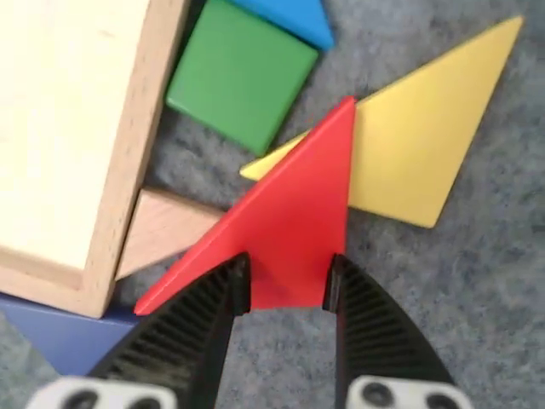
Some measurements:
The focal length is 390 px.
How far is the red triangle at pixel column 294, row 205 from me, looking through this camera?

approximately 12.4 centimetres

Compare the depth of the spot at pixel column 19, row 88 and the spot at pixel column 490, row 345. Which is farther?

the spot at pixel column 490, row 345

Give an estimate of the distance between the red triangle at pixel column 294, row 205 and the spot at pixel column 490, row 297.

approximately 8.6 centimetres

Give me the range from the camera to the yellow triangle at pixel column 417, row 145.

approximately 12.6 centimetres

Let me know the depth of the spot at pixel column 433, row 283.

approximately 14.5 centimetres

